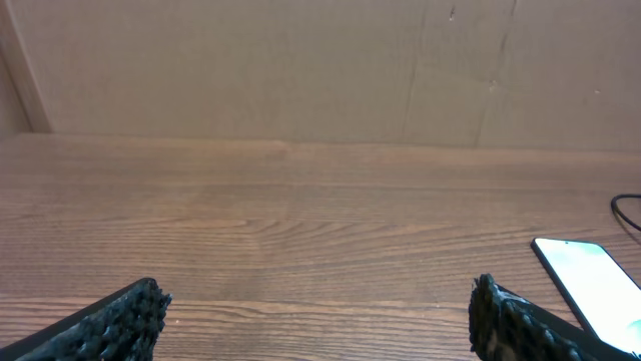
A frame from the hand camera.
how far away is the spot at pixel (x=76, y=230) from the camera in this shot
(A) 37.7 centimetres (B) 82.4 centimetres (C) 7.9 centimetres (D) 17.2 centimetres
A
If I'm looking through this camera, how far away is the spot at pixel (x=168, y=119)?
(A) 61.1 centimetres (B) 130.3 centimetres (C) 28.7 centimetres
A
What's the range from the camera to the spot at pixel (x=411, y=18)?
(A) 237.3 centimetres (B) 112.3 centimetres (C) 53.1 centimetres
C
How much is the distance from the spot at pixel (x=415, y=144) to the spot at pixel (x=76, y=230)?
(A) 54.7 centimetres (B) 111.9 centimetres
A
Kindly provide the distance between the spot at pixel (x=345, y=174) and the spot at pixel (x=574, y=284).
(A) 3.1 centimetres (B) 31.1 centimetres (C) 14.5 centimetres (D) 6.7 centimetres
B
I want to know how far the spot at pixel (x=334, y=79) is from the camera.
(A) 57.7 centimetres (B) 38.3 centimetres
A
